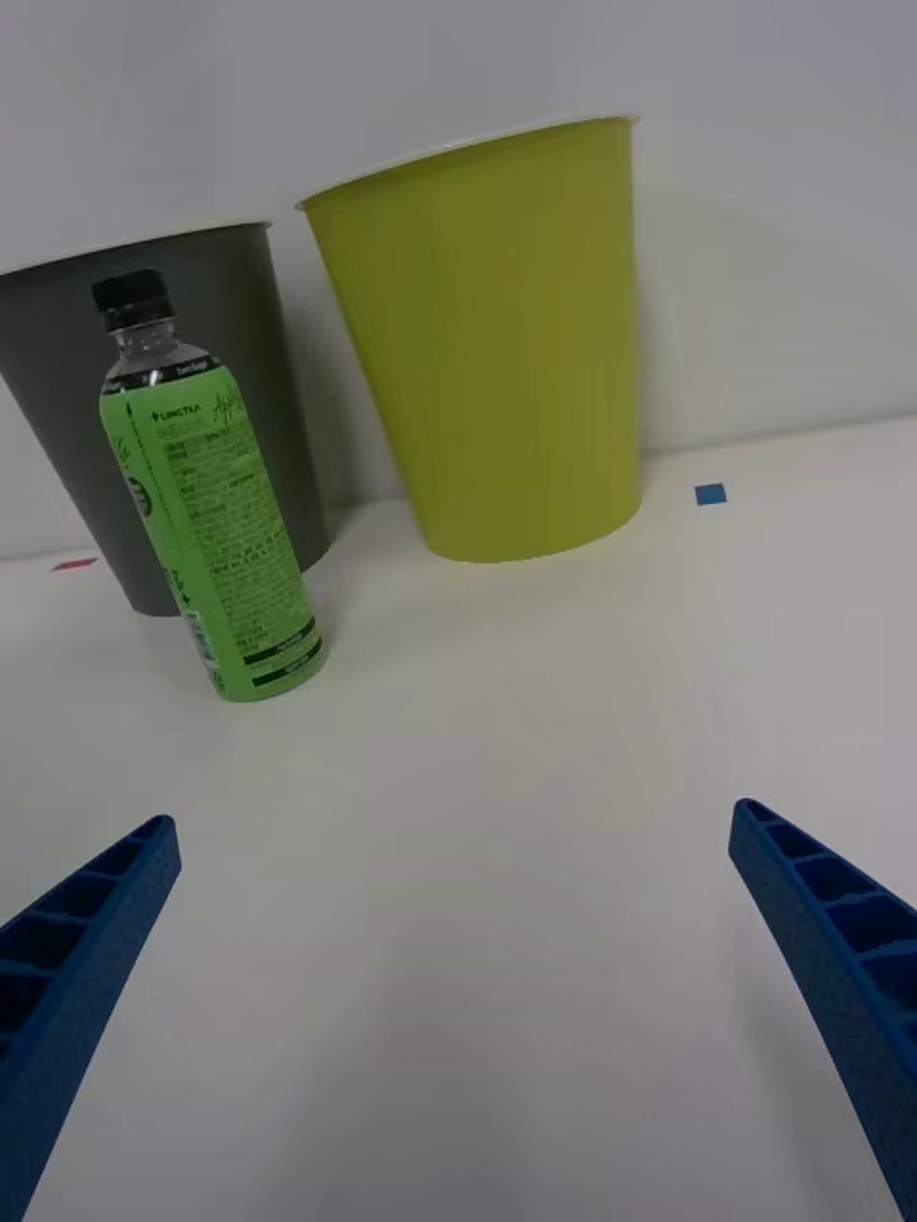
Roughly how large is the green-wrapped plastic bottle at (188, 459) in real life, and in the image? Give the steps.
Real size ≈ 20.4 cm
Edges: (123, 275), (273, 694)
Size in the image = √((273 - 123)² + (694 - 275)²) = 445 px
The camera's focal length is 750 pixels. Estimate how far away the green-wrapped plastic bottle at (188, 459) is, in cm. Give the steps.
Distance from the camera = focal length · real size / size in the image = 750 · 20.4 / 445 = 34.4 cm
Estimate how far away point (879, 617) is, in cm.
33.4
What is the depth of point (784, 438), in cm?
58.1
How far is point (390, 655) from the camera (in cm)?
40.4
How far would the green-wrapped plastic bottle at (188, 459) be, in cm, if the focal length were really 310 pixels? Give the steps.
Distance from the camera = focal length · real size / size in the image = 310 · 20.4 / 445 = 14.2 cm
